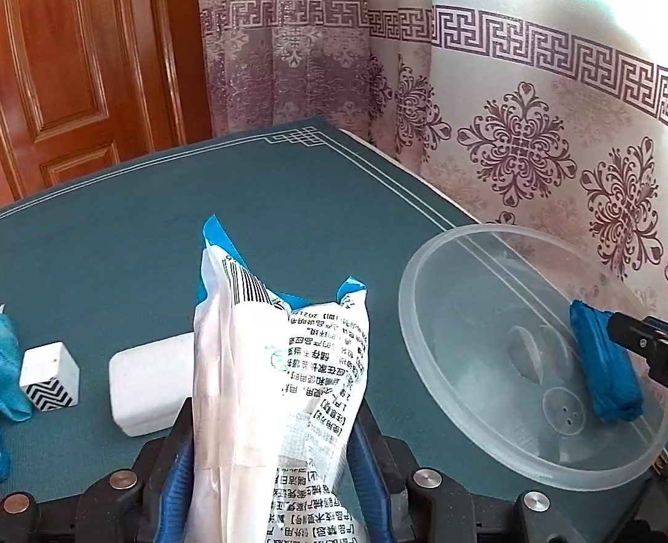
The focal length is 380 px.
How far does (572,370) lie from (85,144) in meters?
0.94

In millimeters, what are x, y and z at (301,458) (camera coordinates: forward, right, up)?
(82, -7, -44)

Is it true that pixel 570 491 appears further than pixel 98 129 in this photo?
No

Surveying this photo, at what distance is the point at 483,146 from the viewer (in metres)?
0.38

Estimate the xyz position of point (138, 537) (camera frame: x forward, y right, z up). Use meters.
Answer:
(0.051, -0.036, -0.051)

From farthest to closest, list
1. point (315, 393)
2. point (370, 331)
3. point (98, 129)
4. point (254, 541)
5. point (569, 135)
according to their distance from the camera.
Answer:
point (98, 129), point (569, 135), point (370, 331), point (315, 393), point (254, 541)

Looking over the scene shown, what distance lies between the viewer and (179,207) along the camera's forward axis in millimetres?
364

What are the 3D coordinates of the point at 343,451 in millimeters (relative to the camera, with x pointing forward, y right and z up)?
(88, 3, -45)

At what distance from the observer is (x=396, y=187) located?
0.41 metres

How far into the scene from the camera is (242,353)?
0.09 meters

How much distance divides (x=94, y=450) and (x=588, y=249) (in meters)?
0.46

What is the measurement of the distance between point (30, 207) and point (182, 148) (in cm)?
23.3

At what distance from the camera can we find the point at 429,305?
249 mm

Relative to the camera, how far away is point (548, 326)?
0.859 ft

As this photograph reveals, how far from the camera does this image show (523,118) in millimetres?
353

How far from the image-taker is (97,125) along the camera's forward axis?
27.07 inches

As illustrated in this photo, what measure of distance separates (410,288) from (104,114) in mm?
804

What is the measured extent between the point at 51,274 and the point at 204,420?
11.91 inches

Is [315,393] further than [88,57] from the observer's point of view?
No

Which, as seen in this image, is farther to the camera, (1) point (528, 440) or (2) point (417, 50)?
(2) point (417, 50)

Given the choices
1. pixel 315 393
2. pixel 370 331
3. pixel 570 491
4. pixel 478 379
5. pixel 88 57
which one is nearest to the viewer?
pixel 315 393

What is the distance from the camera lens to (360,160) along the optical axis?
18.34 inches
